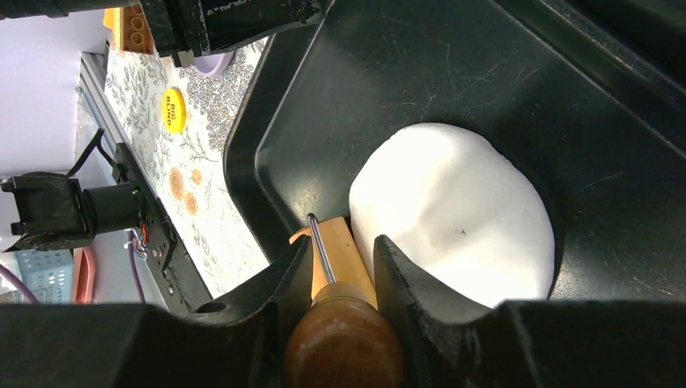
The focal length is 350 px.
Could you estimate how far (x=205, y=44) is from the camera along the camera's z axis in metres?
0.19

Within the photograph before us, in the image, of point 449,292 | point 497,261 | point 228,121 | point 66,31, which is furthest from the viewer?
point 66,31

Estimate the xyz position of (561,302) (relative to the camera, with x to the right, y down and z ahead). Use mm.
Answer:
(21, 10, 34)

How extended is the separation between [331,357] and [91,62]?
0.72 m

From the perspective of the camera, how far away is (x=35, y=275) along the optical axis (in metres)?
0.66

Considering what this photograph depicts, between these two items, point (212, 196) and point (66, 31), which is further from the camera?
point (66, 31)

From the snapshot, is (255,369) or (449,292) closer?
(255,369)

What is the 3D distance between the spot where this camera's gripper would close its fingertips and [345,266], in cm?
7.5

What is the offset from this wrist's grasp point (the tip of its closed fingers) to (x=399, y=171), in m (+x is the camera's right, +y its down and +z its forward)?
(0.031, -0.033, 0.049)

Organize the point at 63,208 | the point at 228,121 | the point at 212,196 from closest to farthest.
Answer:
the point at 228,121, the point at 212,196, the point at 63,208

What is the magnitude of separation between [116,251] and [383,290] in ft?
2.28

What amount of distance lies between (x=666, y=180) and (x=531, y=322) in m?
0.15

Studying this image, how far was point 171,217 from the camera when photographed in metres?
0.45

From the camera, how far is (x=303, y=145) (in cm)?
26.7

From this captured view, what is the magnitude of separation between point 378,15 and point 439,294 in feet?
0.59

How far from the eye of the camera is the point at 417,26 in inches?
7.56

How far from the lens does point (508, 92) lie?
16.6 cm

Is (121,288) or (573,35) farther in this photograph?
(121,288)

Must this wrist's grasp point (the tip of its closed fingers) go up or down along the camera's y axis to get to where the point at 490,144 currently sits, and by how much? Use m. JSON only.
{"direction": "up", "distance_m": 0.045}

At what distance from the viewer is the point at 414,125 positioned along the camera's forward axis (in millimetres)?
196

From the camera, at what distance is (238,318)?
0.06 m

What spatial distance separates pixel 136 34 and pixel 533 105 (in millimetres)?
435

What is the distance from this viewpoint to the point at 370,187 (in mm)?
216

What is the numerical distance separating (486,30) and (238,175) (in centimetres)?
22.2

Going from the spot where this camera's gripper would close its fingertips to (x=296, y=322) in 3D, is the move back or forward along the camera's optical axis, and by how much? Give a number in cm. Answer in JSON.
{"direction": "back", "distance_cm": 6.3}

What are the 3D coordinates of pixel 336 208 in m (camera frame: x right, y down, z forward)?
(-0.007, 0.008, 0.253)

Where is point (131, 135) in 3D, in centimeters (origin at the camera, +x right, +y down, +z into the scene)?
(-31.1, -9.1, 50.1)
